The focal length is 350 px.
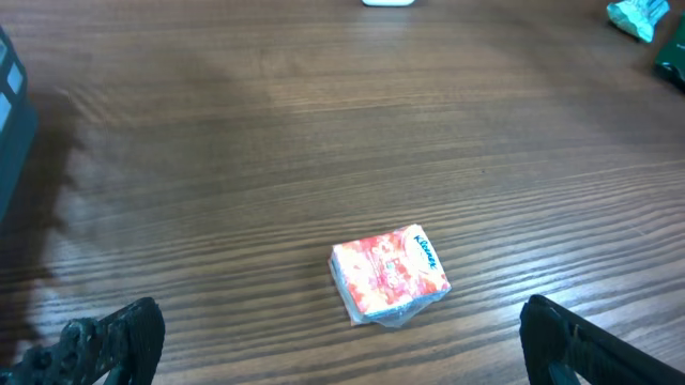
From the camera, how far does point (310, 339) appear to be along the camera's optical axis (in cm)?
23.2

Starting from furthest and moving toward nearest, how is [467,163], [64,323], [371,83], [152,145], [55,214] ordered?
[371,83], [467,163], [152,145], [55,214], [64,323]

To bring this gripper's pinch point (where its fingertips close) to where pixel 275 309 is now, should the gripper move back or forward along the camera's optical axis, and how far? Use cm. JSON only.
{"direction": "forward", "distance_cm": 14.4}

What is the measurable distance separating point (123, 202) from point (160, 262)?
0.195 feet

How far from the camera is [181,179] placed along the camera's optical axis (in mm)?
280

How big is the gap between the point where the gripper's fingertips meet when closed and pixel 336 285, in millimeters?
164

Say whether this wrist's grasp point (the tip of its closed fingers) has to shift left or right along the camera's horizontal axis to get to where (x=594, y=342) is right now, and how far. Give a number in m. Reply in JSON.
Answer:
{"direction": "right", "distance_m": 0.052}

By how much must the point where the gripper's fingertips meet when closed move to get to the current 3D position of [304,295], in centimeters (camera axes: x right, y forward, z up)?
(-2.7, 15.2, -3.9)

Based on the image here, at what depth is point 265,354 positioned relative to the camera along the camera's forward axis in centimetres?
22.3

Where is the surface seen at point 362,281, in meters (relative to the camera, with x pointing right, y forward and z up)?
(0.012, 0.232, -0.059)

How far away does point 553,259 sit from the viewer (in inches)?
11.89

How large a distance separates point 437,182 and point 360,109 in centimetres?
11.0

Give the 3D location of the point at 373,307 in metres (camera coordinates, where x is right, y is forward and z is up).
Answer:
(0.019, 0.223, -0.073)

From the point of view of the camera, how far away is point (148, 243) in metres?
0.248

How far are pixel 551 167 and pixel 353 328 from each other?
27.4cm

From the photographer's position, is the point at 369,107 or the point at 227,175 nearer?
the point at 227,175

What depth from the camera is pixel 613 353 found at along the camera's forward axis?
6.6cm

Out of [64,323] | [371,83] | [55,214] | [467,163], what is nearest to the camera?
[64,323]

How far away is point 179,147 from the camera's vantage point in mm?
296

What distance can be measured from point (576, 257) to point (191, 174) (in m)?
0.341

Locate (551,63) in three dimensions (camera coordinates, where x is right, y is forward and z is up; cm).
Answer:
(28.8, 47.7, 18.0)

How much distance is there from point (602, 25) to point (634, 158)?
0.310m

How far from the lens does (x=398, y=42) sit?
17.27 inches

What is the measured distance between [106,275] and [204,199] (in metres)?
0.083

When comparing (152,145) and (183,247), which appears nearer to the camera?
(183,247)

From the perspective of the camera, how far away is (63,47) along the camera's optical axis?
13.19 inches
